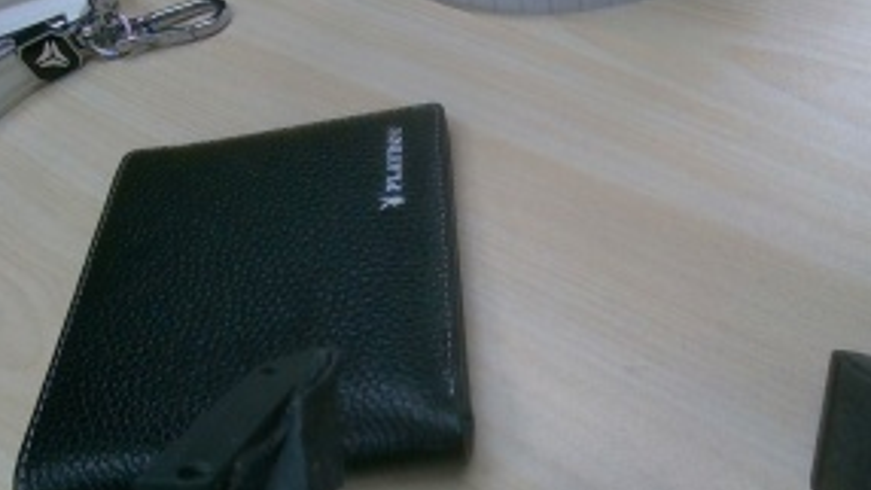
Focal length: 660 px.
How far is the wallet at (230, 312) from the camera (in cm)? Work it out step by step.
True size ≈ 10.0 cm
Edges: (62, 338), (457, 279)
Size in pixels = √((457 - 62)² + (338 - 279)²) = 399 px
Depth = focal length · true size / size in pixels = 660 · 10.0 / 399 = 16.5 cm
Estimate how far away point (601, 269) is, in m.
0.171
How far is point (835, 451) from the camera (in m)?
0.093
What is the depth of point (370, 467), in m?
0.143
